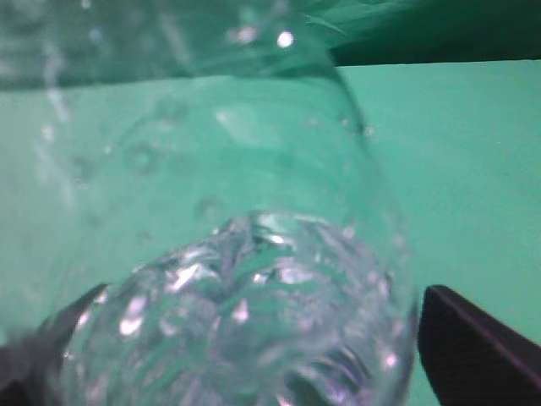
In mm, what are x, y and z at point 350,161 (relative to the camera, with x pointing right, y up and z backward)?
(51, 17, -273)

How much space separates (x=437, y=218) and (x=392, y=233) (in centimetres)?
2.7

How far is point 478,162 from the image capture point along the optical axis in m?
0.257

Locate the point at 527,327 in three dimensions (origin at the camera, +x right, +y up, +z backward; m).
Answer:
(0.102, -0.056, -0.168)

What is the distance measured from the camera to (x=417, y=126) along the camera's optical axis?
30.0 cm

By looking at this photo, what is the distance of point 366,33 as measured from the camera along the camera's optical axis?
1.336 ft

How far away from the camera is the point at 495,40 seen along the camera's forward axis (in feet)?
1.262

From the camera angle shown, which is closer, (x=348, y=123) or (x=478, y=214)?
(x=478, y=214)

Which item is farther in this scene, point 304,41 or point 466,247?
point 304,41

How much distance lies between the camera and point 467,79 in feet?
1.132

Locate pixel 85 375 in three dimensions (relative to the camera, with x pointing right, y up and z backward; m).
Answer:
(-0.040, -0.040, -0.089)

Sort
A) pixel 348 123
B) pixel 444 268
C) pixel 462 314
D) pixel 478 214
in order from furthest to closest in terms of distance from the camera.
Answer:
pixel 348 123 → pixel 478 214 → pixel 444 268 → pixel 462 314

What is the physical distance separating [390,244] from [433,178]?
0.063m

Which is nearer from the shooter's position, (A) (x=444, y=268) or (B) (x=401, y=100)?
(A) (x=444, y=268)

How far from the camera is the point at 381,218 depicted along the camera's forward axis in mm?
228

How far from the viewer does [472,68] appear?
0.361m

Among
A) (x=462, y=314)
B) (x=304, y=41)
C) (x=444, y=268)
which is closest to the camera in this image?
(x=462, y=314)

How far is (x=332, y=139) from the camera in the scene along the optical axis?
293 mm

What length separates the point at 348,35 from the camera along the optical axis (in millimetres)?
413

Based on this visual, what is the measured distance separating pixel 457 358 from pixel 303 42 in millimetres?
376

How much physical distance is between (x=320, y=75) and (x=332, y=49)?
0.182 feet

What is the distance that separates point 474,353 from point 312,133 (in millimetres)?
228

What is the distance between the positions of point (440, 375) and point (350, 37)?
37.2cm
